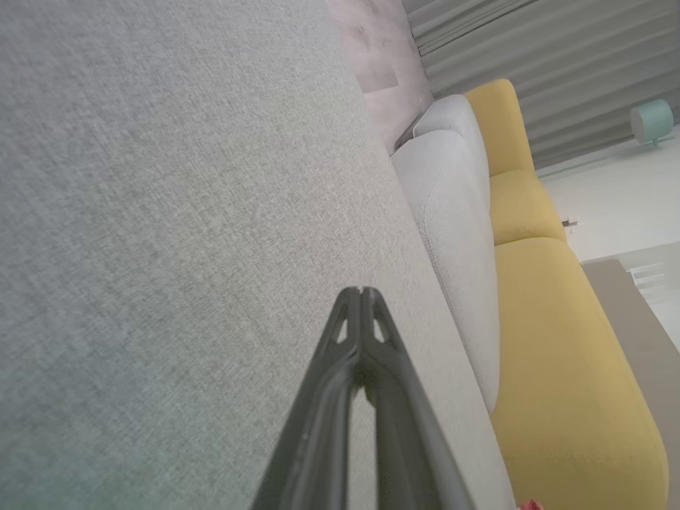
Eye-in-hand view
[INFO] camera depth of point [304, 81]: 0.243 m
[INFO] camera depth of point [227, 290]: 0.144 m
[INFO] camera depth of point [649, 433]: 0.674 m
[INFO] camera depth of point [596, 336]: 0.939 m
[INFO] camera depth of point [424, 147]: 1.176 m
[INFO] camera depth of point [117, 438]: 0.102 m
